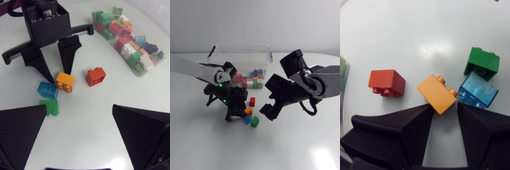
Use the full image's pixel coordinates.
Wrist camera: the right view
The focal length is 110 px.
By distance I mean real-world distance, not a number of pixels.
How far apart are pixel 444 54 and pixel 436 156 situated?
0.12 meters

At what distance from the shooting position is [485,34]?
131 mm

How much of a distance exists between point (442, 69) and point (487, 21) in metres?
0.12

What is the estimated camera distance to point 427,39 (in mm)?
146

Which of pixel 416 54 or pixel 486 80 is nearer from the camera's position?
pixel 486 80

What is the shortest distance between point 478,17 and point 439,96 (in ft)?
0.52

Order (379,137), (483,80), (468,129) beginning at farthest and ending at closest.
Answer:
(483,80), (468,129), (379,137)

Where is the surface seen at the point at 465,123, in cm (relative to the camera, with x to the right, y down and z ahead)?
(2.9, 2.9, 7.3)

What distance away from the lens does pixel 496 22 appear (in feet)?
0.44

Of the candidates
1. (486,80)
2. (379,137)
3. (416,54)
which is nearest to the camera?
(379,137)

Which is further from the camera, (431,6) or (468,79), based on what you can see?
(431,6)

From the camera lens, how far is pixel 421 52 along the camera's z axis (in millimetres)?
141

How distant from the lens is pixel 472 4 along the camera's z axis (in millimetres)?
156

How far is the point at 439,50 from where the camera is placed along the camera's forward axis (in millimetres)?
137

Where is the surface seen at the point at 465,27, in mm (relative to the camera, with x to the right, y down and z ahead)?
(60, -88, 141)

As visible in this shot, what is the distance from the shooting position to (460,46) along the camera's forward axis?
133mm

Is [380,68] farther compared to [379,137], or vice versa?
[380,68]

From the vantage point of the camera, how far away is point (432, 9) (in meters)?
0.17

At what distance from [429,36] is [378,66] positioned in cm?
8.7

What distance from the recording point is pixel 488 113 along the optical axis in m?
0.06

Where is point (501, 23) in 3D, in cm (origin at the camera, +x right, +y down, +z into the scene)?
(13.1, -11.0, 13.2)

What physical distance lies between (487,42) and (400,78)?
0.421ft

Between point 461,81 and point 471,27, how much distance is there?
92 mm
